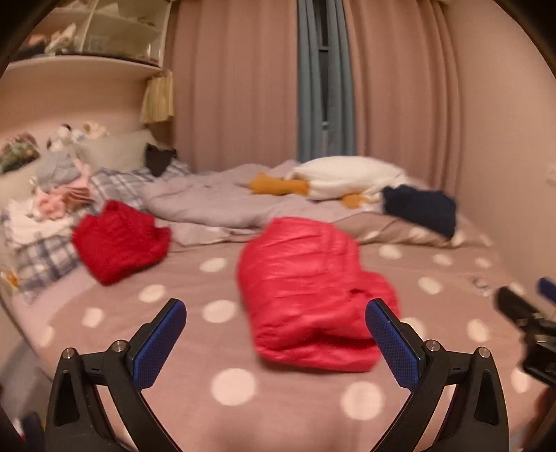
Please report the distance between the lens and point x=303, y=224. [centimetres] Round it. 36 cm
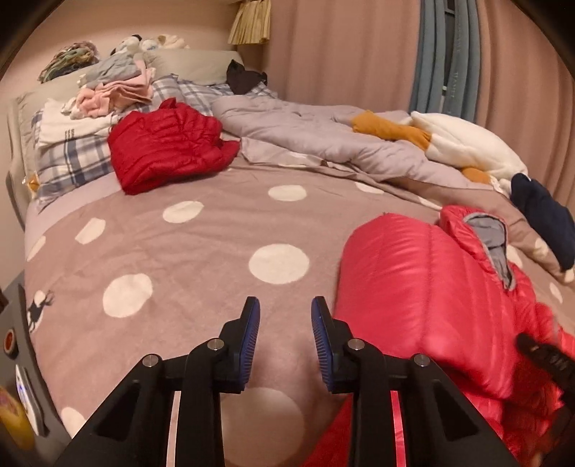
Please report the distance between the lens and point x=290, y=78. [centimetres] Round it. 114 cm
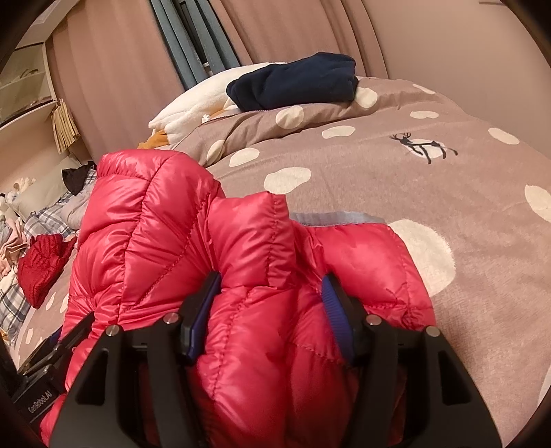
Please report the distance between the lens and point x=288, y=301. [centimetres] Round it. 9 cm
